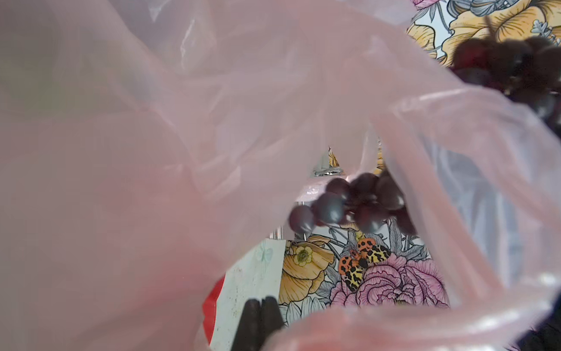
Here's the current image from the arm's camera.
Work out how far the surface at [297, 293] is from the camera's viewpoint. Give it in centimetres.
88.9 centimetres
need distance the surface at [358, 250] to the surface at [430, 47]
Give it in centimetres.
56.0 centimetres
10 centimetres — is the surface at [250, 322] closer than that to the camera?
yes
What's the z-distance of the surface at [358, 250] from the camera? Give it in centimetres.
90.5 centimetres
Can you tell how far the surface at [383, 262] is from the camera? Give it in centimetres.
86.6 centimetres
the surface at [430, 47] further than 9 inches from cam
yes
